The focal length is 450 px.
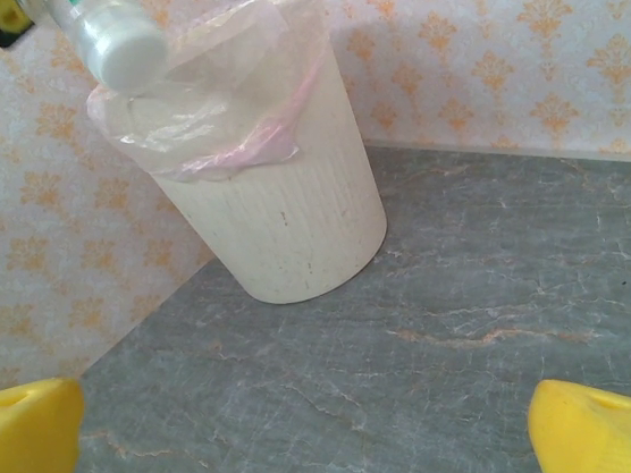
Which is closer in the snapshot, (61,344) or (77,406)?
(77,406)

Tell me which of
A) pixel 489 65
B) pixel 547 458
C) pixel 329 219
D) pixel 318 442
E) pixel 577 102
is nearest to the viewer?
pixel 547 458

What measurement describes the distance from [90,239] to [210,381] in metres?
0.31

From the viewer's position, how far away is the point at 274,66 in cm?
36.8

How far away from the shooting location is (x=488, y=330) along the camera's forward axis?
1.319 feet

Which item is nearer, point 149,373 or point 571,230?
point 571,230

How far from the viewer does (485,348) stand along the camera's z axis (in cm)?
39.0

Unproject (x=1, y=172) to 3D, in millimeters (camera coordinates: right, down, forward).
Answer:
(-410, -83, 565)

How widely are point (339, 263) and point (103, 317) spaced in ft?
1.35

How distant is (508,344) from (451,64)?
0.41m

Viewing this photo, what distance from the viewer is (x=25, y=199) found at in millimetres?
589

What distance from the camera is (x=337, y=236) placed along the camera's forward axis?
49.2cm

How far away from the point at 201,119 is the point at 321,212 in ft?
0.52

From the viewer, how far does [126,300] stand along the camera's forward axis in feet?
2.32

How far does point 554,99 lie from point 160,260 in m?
0.62

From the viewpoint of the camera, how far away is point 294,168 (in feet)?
1.40

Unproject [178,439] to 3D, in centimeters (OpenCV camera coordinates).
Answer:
(-14.0, 20.8, 45.0)

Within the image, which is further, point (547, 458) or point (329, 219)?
point (329, 219)

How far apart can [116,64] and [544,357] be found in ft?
1.21

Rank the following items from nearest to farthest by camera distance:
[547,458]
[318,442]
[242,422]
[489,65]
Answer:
[547,458] → [318,442] → [242,422] → [489,65]

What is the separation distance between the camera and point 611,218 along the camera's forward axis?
0.44m

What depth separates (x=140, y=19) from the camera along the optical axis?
20.5cm

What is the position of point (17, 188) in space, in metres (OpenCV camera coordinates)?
(-0.399, -0.064, 0.581)
